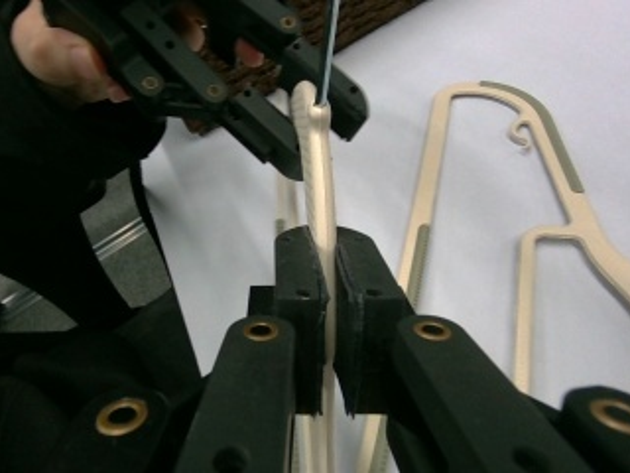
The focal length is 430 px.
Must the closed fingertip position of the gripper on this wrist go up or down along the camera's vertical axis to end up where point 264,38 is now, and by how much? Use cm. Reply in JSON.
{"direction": "up", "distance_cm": 9.0}

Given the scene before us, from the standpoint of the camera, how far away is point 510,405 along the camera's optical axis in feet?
0.193

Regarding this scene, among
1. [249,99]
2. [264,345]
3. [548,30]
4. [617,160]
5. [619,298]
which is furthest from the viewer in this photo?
[548,30]

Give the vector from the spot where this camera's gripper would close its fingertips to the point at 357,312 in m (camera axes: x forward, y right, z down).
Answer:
(-0.032, 0.008, 0.008)

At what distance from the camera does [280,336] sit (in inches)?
2.85

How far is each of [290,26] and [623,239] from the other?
0.184 meters

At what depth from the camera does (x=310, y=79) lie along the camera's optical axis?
0.166 m

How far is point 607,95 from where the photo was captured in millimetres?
273

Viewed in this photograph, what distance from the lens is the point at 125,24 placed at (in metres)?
0.146

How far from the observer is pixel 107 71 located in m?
0.151

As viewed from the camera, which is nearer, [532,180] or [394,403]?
[394,403]

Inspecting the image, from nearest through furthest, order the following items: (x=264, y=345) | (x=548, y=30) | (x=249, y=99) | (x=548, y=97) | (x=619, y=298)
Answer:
(x=264, y=345) → (x=249, y=99) → (x=619, y=298) → (x=548, y=97) → (x=548, y=30)

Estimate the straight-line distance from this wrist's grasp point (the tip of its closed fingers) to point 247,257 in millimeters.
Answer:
176

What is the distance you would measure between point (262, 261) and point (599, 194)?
19.1 cm

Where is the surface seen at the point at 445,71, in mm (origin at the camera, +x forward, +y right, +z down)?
(338, 101, -127)

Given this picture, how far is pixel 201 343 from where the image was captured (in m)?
0.251

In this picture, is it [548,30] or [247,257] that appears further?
[548,30]

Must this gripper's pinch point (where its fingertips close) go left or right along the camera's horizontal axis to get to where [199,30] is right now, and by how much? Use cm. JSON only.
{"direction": "left", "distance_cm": 5.2}

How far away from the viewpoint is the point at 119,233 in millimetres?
1523

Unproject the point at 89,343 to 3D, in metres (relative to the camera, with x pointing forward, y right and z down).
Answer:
(0.360, -0.198, 0.094)

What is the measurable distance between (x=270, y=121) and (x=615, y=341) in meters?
0.169

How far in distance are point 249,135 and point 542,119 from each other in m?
0.203

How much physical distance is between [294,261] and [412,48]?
33.1 cm

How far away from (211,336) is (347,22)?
0.297m

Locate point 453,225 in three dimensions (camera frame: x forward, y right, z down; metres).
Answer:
(0.249, 0.078, -0.006)

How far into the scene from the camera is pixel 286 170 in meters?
0.165
